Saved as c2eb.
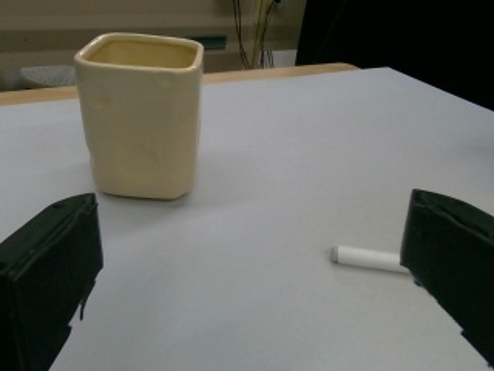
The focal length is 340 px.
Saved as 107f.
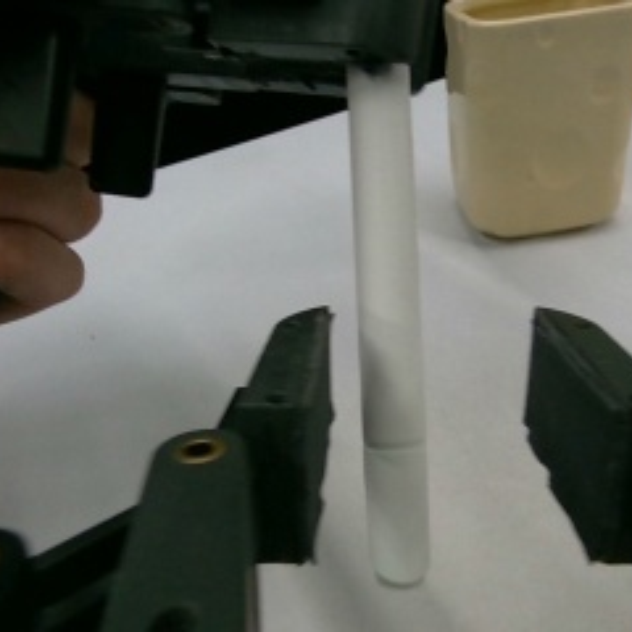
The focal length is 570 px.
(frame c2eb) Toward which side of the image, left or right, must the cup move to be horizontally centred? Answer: Right
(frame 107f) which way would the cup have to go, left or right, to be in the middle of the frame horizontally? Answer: Left
